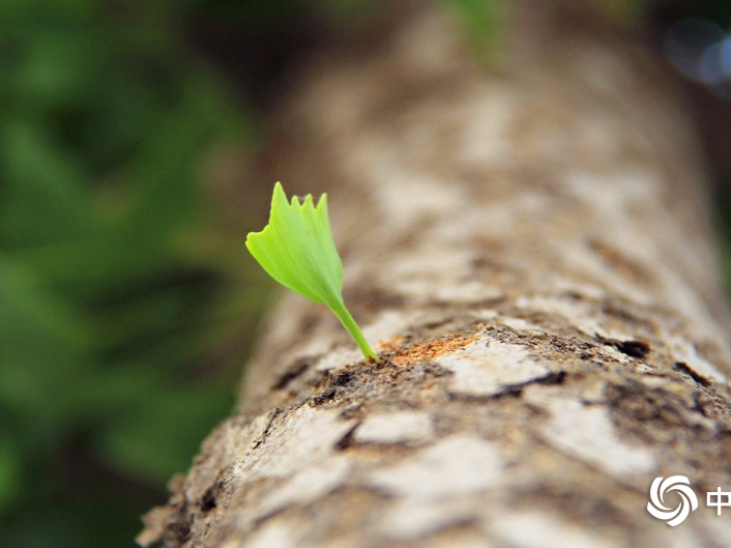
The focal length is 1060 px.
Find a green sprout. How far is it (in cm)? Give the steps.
Location: (305, 255)
Endpoints: (270, 199), (370, 358)
Size in the image = sqrt((370 - 270)^2 + (358 - 199)^2) = 188 px
True size: about 3.4 cm
Depth = focal length * true size / size in the image = 1060 * 3.4 / 188 = 19.2 cm
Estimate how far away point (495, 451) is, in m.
0.171
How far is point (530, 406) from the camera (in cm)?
18.1
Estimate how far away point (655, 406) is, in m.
0.183
